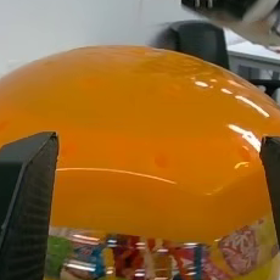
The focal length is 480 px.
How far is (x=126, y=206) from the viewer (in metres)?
0.149

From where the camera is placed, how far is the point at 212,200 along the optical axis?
149 millimetres

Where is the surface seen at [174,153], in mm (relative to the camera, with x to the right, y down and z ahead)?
(11, 4, 154)

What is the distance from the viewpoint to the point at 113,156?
151 millimetres

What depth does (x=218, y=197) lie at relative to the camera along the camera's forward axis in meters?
0.150

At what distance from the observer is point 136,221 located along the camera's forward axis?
15.1cm

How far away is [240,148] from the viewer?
16.4cm

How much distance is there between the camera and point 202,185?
14.9 cm

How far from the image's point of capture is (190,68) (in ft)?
0.707

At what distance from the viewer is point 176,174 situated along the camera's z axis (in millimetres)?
148
